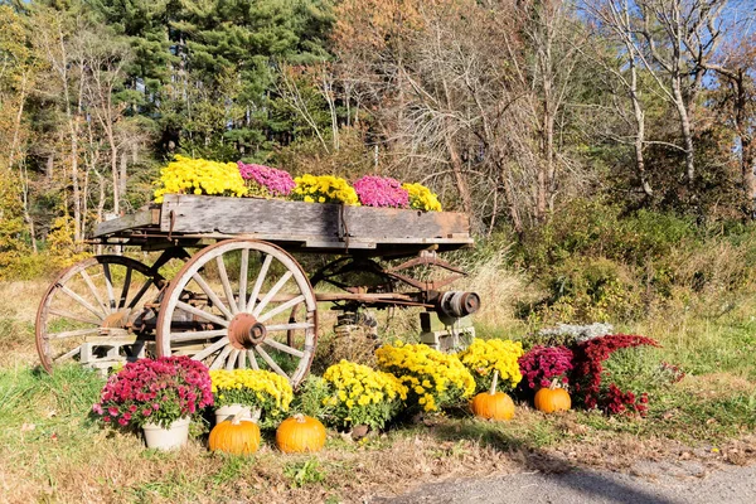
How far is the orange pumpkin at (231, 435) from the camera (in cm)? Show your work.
Opposite edges: (209, 435), (261, 435)
Physical size ≈ 30.8 cm
Size in the image = 261 − 209 = 52 px
Focal length ≈ 580 px
Depth = focal length × physical size ÷ size in the image = 580 × 30.8 ÷ 52 = 343.5 cm
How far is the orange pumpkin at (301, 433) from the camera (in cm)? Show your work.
Opposite edges: (275, 434), (326, 434)
Physical size ≈ 31.3 cm
Size in the image = 326 − 275 = 51 px
Depth = focal length × physical size ÷ size in the image = 580 × 31.3 ÷ 51 = 356.0 cm
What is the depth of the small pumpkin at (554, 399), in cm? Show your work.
Opposite edges: (533, 399), (571, 399)
Physical size ≈ 29.9 cm
Size in the image = 571 − 533 = 38 px
Depth = focal length × physical size ÷ size in the image = 580 × 29.9 ÷ 38 = 456.4 cm
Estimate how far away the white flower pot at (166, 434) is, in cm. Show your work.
Opposite edges: (142, 429), (190, 421)
Physical size ≈ 29.0 cm
Size in the image = √((190 − 142)² + (429 − 421)²) = 49 px
Depth = focal length × physical size ÷ size in the image = 580 × 29.0 ÷ 49 = 343.3 cm
